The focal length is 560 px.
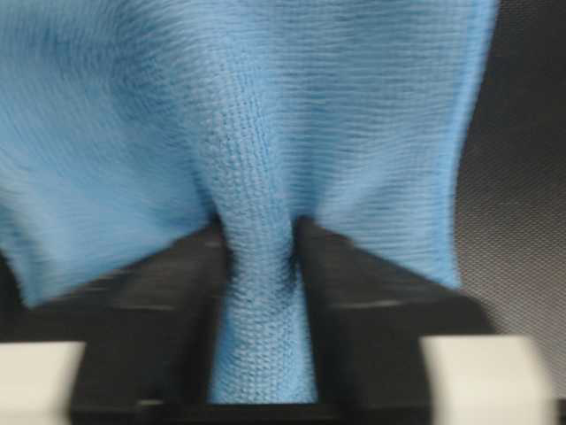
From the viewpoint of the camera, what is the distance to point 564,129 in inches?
6.31
